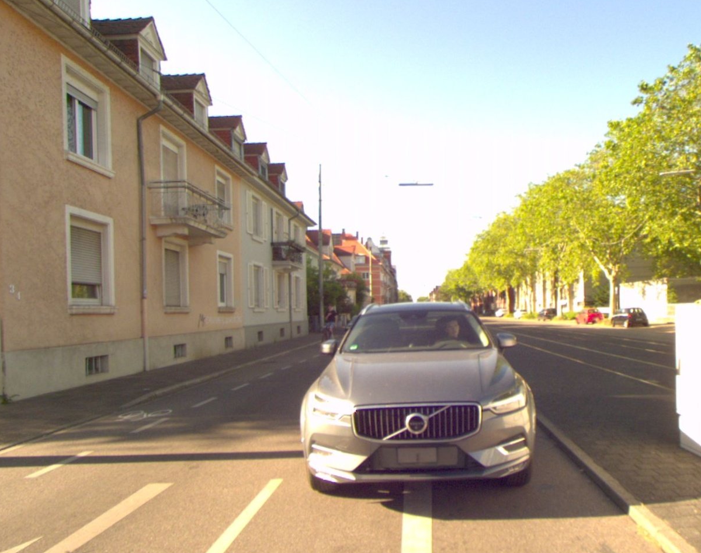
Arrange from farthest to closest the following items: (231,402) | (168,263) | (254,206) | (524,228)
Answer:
(524,228) > (254,206) > (168,263) > (231,402)

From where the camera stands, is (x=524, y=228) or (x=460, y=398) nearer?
(x=460, y=398)

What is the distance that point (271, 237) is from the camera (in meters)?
27.4

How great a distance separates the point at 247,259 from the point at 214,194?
4.12 m

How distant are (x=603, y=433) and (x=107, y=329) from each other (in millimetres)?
11257

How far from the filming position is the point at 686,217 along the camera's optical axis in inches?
1232

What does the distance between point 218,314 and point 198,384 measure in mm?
7275

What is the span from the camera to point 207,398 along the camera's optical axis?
11.3 m

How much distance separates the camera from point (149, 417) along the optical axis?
9450 millimetres

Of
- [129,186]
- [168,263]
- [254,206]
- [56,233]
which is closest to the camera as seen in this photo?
[56,233]

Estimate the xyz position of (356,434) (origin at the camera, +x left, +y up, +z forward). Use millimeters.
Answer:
(-65, -1137, 3760)

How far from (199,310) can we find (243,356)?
2856 millimetres

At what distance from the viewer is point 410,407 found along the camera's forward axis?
386cm

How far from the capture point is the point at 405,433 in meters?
3.74

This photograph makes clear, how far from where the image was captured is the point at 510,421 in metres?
3.87

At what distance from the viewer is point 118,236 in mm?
13908

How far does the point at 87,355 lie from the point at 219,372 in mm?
3707

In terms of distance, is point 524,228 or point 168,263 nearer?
point 168,263

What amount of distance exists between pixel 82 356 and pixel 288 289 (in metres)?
18.2

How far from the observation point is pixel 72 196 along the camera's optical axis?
1222 centimetres

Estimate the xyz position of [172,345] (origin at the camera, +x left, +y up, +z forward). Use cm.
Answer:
(508, -209, 1623)

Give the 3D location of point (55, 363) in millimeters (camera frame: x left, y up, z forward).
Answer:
(5757, -1779, 11258)

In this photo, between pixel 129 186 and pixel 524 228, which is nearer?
pixel 129 186
